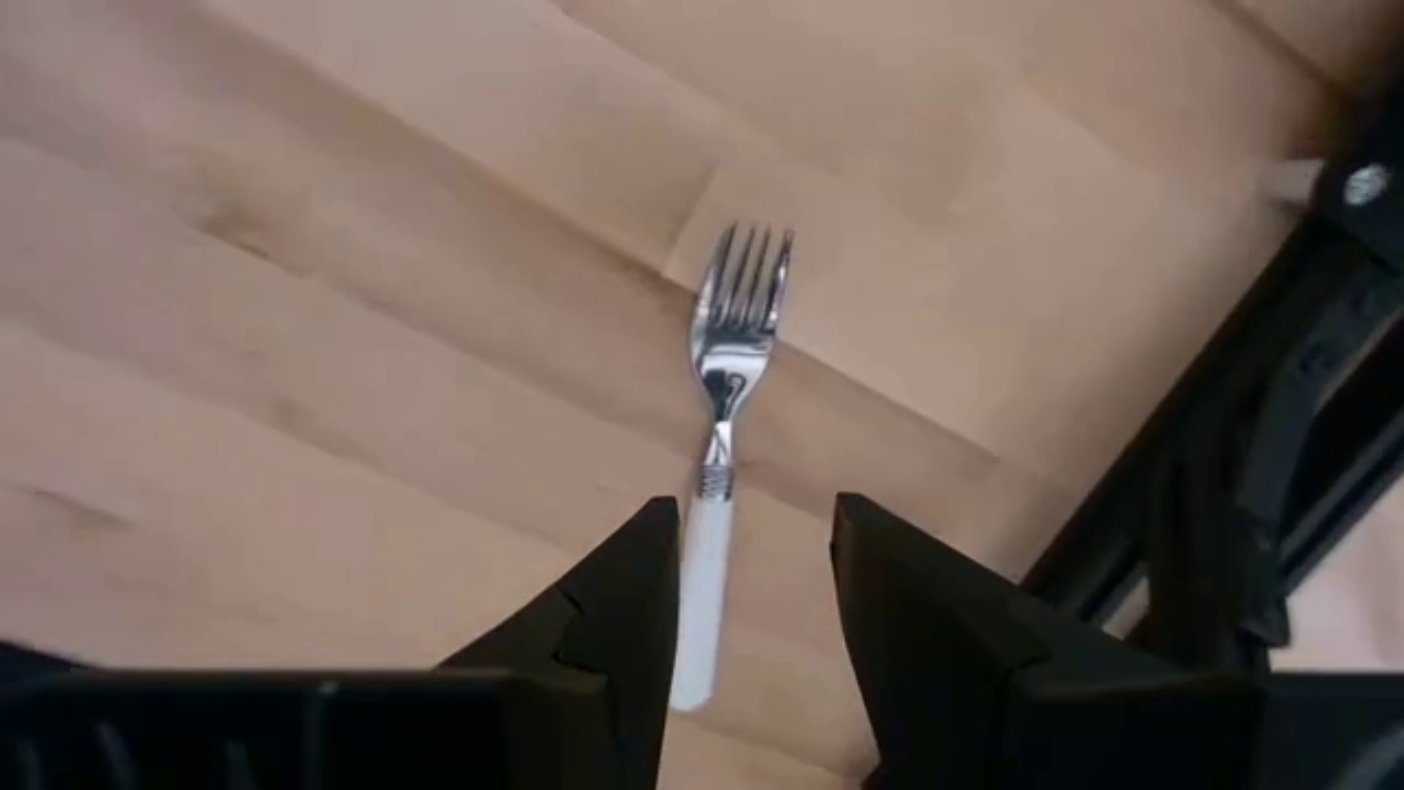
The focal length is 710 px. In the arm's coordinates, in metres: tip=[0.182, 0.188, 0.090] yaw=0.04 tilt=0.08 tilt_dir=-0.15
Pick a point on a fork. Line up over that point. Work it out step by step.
Fork: pixel (742, 286)
Going straight down, the gripper lands at: (706, 333)
Error right in the picture ≈ 0.011 m
Error up in the picture ≈ 0.014 m
Picture right, in the arm's axes = (cos(yaw), sin(yaw)) = (cos(0.04), sin(0.04)) = (0.999, 0.040)
Picture up, in the arm's axes = (-sin(yaw), cos(yaw)) = (-0.040, 0.999)
Move = error right × picture right + error up × picture up = 0.011 × (0.999, 0.040) + 0.014 × (-0.040, 0.999) = (0.010, 0.014) m
New position = tip + move = (0.182, 0.188) + (0.010, 0.014) = (0.192, 0.202) m
Distance to move = √(0.010² + 0.014²) = 0.017 m
Lined up already (within 0.02 m)? 0.017 < 0.02, so yes
